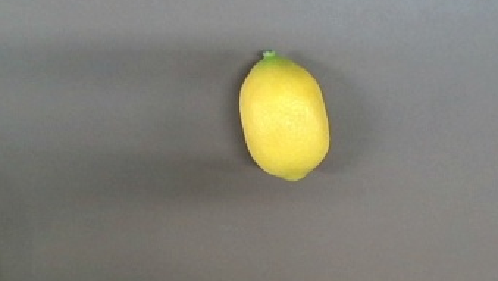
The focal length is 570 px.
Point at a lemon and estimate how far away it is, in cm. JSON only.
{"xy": [284, 118], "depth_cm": 38.2}
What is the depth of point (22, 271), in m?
0.47
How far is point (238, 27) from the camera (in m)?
0.42
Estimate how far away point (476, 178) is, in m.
0.45
